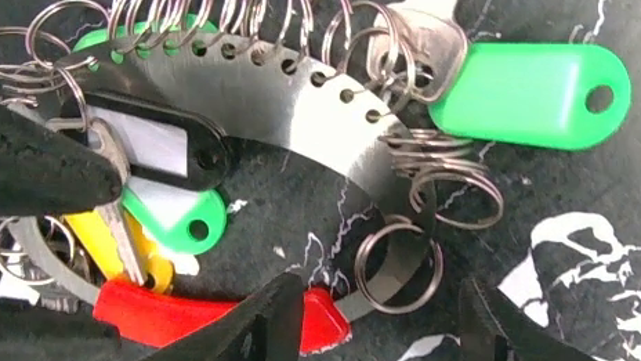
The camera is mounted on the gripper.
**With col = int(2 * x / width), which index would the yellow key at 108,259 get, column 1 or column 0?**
column 0

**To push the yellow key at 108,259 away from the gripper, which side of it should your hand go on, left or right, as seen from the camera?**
right

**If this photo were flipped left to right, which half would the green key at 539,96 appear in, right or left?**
left

